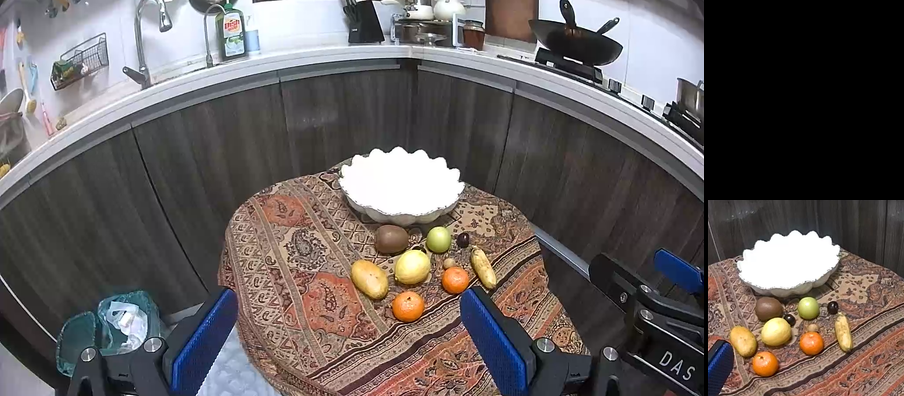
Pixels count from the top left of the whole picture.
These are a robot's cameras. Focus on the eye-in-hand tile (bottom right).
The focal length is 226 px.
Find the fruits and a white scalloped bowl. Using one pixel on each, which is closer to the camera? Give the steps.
Fruits: at (775, 331), depth ≈ 41.9 cm
White scalloped bowl: at (789, 261), depth ≈ 68.6 cm
Comparison: 41.9 < 68.6
Closer: fruits
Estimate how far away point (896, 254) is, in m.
0.648
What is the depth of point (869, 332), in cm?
45.4
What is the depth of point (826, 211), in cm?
87.2
